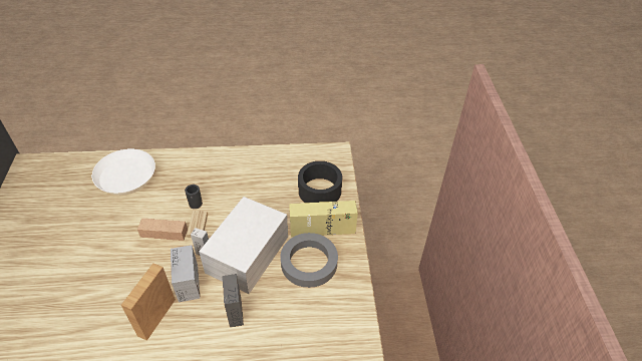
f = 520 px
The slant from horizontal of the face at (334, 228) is 90 deg.
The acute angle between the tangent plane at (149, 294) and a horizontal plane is 89 deg.
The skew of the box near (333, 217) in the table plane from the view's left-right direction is 5 deg.
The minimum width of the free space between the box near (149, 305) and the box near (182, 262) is 6 millimeters.
